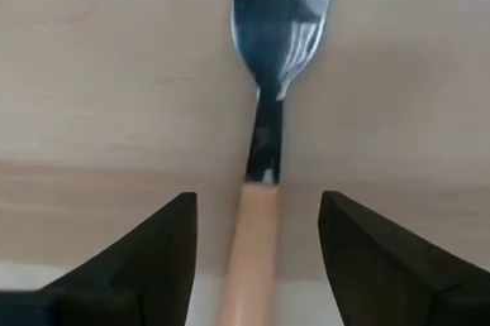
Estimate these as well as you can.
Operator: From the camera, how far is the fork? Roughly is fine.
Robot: The camera is 98 mm from the fork.
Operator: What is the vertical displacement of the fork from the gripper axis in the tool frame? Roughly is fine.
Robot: Moving 50 mm up aligns it.
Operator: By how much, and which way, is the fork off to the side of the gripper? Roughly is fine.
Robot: Something like 4 mm to the right.
